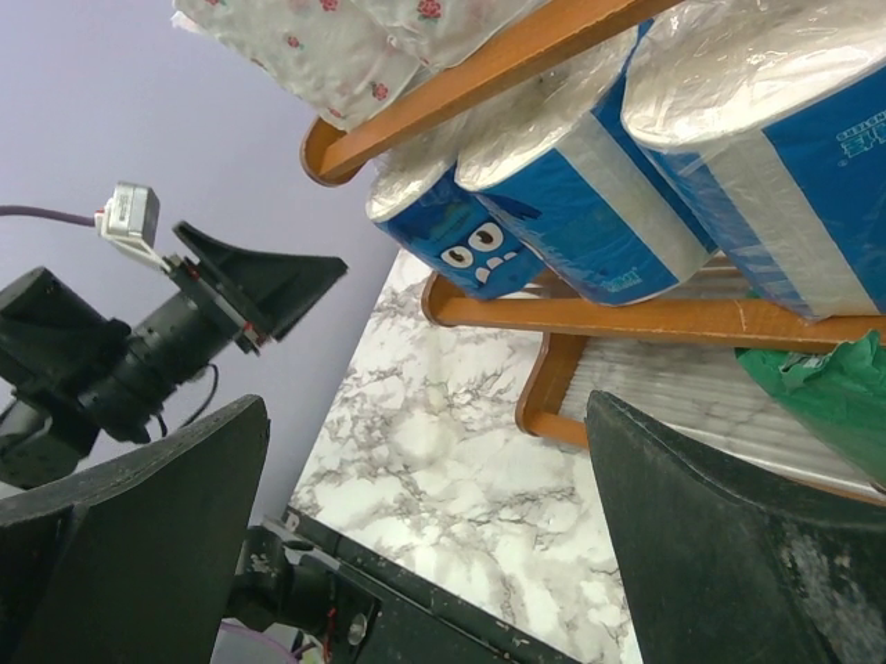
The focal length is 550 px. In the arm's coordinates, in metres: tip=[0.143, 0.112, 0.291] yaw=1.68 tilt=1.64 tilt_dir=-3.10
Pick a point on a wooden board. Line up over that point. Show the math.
Wooden board: pixel (564, 28)
Spot straight below the gripper: (829, 627)
Gap right in the picture ≈ 0.080 m, ignoring height (the point only appears left of the landing spot because of the viewpoint)
Gap up in the picture ≈ 0.103 m
Picture right, in the arm's axes = (cos(yaw), sin(yaw)) = (cos(1.68), sin(1.68)) = (-0.109, 0.994)
Picture up, in the arm's axes = (-sin(yaw), cos(yaw)) = (-0.994, -0.109)
Move = gap right × picture right + gap up × picture up = 0.080 × (-0.109, 0.994) + 0.103 × (-0.994, -0.109) = (-0.111, 0.068) m
Target = tip + move = (0.143, 0.112) + (-0.111, 0.068) = (0.032, 0.180) m
Length of the move = √((-0.111)² + 0.068²) = 0.130 m
Lined up before the move (within 0.02 m)? 0.130 ≥ 0.02, so no
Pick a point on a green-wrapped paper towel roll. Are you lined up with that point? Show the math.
Green-wrapped paper towel roll: pixel (835, 393)
Spot straight below the gripper: (829, 627)
Gap right in the picture ≈ 0.075 m
Gap up in the picture ≈ 0.030 m
Picture right, in the arm's axes = (cos(yaw), sin(yaw)) = (cos(1.68), sin(1.68)) = (-0.109, 0.994)
Picture up, in the arm's axes = (-sin(yaw), cos(yaw)) = (-0.994, -0.109)
Move = gap right × picture right + gap up × picture up = 0.075 × (-0.109, 0.994) + 0.030 × (-0.994, -0.109) = (-0.038, 0.071) m
Target = tip + move = (0.143, 0.112) + (-0.038, 0.071) = (0.105, 0.183) m
Length of the move = √((-0.038)² + 0.071²) = 0.081 m
Lined up (within 0.02 m)? 0.081 ≥ 0.02, so no
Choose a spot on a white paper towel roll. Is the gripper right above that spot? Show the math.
White paper towel roll: pixel (558, 169)
Spot straight below the gripper: (829, 627)
Gap right in the picture ≈ 0.044 m, ignoring height (the point only appears left of the landing spot because of the viewpoint)
Gap up in the picture ≈ 0.113 m
Picture right, in the arm's axes = (cos(yaw), sin(yaw)) = (cos(1.68), sin(1.68)) = (-0.109, 0.994)
Picture up, in the arm's axes = (-sin(yaw), cos(yaw)) = (-0.994, -0.109)
Move = gap right × picture right + gap up × picture up = 0.044 × (-0.109, 0.994) + 0.113 × (-0.994, -0.109) = (-0.117, 0.031) m
Target = tip + move = (0.143, 0.112) + (-0.117, 0.031) = (0.026, 0.143) m
Length of the move = √((-0.117)² + 0.031²) = 0.121 m
Lined up (within 0.02 m)? 0.121 ≥ 0.02, so no
